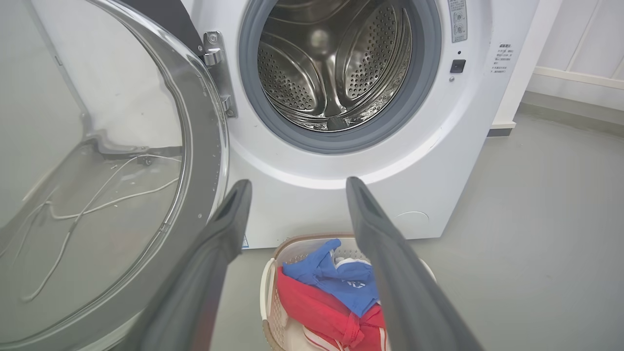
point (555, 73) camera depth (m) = 1.320
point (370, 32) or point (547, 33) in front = point (370, 32)
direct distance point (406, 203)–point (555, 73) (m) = 1.554
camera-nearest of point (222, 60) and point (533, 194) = point (222, 60)
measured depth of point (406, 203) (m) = 0.573
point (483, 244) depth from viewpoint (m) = 0.672
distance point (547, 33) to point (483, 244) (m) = 0.942
